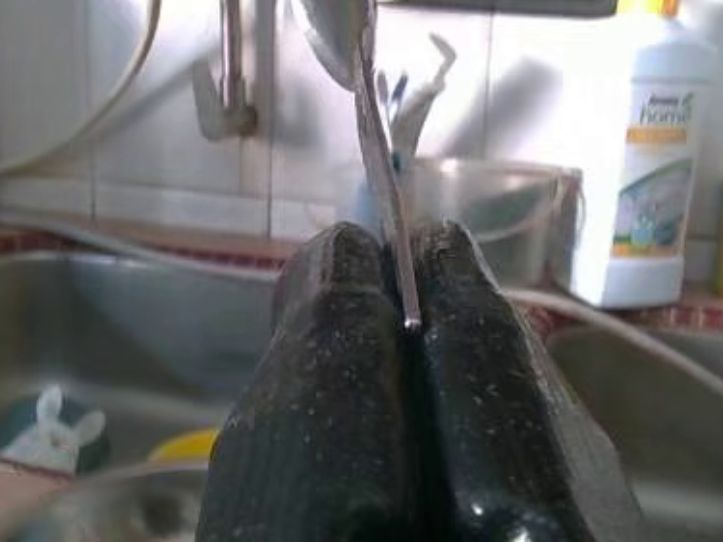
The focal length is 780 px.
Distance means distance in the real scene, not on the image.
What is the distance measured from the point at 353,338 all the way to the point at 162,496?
0.224 m

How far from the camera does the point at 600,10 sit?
0.582 metres

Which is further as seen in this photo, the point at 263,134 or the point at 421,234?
the point at 263,134

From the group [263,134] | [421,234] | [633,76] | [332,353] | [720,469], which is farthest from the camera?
[263,134]

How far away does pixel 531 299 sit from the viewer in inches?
21.88

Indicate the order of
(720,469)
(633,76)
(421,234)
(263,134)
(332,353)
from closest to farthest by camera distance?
(332,353) → (421,234) → (633,76) → (720,469) → (263,134)

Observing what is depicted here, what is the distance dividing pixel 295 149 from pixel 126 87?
168mm

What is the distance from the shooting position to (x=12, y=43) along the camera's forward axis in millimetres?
735

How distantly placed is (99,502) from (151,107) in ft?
1.710

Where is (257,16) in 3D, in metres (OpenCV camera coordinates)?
(-0.091, -0.223, 0.664)

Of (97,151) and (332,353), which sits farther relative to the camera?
(97,151)

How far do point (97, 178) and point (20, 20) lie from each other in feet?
0.563

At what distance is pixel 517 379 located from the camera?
0.067 meters

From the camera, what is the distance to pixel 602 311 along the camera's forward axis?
563mm

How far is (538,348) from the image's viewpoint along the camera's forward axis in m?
0.074

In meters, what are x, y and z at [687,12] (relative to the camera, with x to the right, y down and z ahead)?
(0.241, -0.192, 0.579)

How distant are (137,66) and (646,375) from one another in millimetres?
485

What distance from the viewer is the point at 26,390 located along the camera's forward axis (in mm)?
689

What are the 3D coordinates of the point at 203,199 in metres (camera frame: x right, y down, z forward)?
(-0.150, -0.068, 0.728)

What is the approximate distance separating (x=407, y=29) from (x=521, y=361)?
0.603m

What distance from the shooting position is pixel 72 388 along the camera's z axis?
69.5cm

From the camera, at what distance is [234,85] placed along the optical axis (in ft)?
2.126
